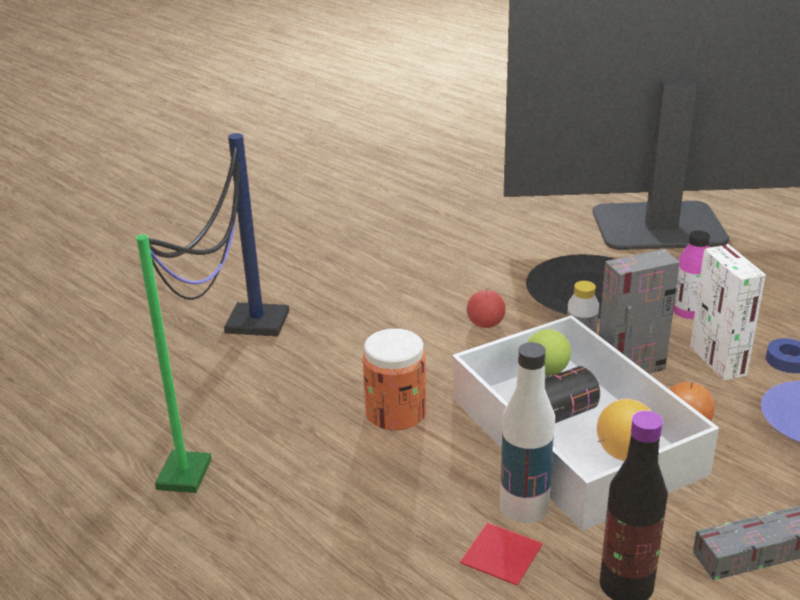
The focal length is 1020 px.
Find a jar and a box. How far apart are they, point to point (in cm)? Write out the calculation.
Jar: at (394, 379), depth ≈ 132.7 cm
Box: at (640, 307), depth ≈ 140.4 cm
Offset in the image plane ≈ 35.1 cm
Depth offset = 140.4 - 132.7 = 7.7 cm
Straight-line distance = √(offset in the image plane² + depth offset²) = √(35.1² + 7.7²) = 35.9 cm
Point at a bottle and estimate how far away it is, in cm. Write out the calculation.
Pixel: (527, 441)
Edges: (502, 431), (553, 433)
Size in pixels = √((553 - 502)² + (433 - 431)²) = 51 px
Actual size ≈ 5.8 cm
Depth = focal length × actual size / size in pixels = 1020 × 5.8 / 51 = 116.0 cm
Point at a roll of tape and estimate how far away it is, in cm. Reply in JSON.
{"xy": [781, 353], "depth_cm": 147.7}
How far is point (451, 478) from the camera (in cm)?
129.4
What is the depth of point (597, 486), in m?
1.18
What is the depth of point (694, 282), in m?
1.56
